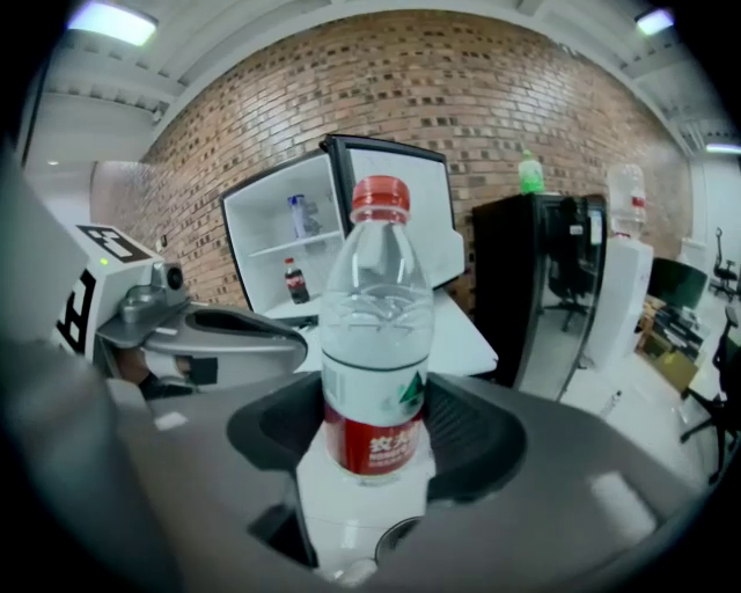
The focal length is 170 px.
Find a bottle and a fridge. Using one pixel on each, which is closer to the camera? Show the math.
Bottle: at (376, 317), depth ≈ 6.7 cm
Fridge: at (258, 219), depth ≈ 56.4 cm
Compare the depths: 6.7 < 56.4
Answer: bottle
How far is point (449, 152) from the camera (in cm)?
62.2
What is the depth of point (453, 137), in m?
0.59
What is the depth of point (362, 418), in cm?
7.0
